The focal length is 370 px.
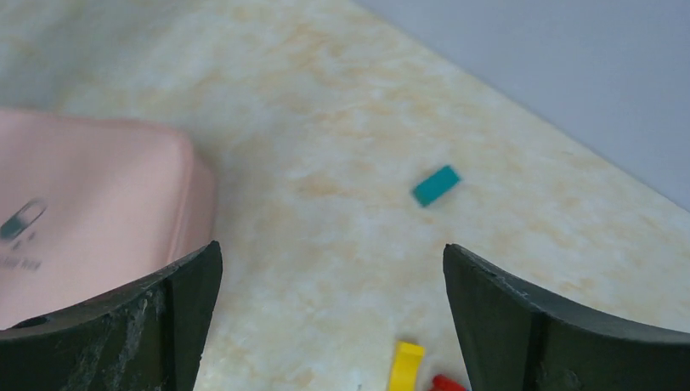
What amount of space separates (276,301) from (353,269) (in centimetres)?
9.0

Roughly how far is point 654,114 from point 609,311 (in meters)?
0.222

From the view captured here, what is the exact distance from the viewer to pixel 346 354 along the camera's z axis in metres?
0.384

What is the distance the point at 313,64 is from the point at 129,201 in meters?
0.282

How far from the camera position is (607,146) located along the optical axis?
0.456m

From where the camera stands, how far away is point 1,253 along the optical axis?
0.290m

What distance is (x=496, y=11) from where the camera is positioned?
0.403 meters

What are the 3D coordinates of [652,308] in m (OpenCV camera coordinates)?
(0.354, 0.131, 0.420)

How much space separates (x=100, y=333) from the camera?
0.070 meters

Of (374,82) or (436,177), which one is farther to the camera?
(374,82)

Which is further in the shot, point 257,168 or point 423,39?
point 423,39

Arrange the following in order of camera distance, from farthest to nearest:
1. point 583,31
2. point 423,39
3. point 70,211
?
point 423,39 > point 583,31 > point 70,211

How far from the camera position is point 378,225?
425mm

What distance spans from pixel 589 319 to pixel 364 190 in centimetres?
36.3

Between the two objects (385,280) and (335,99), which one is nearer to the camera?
(385,280)

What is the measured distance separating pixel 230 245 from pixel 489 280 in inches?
13.78

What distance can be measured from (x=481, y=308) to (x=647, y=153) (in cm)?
45.6

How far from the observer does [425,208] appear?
0.435 meters

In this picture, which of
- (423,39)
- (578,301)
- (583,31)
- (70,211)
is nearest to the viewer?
(70,211)

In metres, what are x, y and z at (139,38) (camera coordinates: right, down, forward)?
(-0.268, -0.205, 0.475)

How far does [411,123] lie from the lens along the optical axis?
46.6 centimetres

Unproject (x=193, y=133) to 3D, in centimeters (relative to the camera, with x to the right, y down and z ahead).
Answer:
(-18.4, -7.5, 44.2)

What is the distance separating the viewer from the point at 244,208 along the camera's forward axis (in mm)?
420
